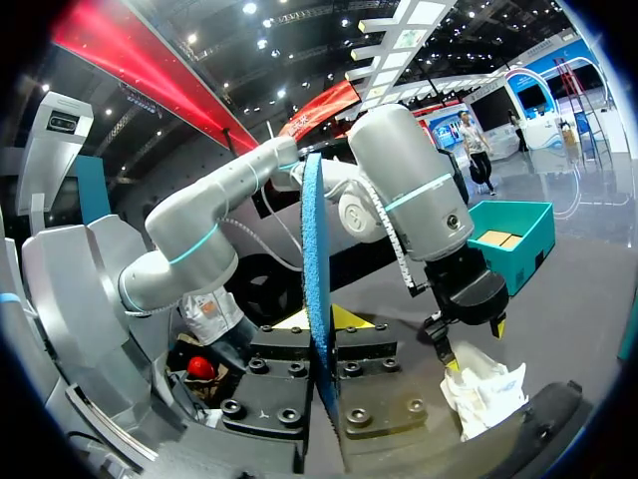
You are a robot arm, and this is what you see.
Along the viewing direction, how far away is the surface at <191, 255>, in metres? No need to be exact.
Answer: 0.31 m
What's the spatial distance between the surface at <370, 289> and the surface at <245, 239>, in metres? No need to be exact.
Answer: 2.13 m
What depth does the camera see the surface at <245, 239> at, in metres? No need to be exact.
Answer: 2.61 m
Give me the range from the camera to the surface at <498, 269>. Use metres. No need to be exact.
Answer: 0.40 m
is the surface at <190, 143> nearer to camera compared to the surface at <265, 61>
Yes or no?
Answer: no
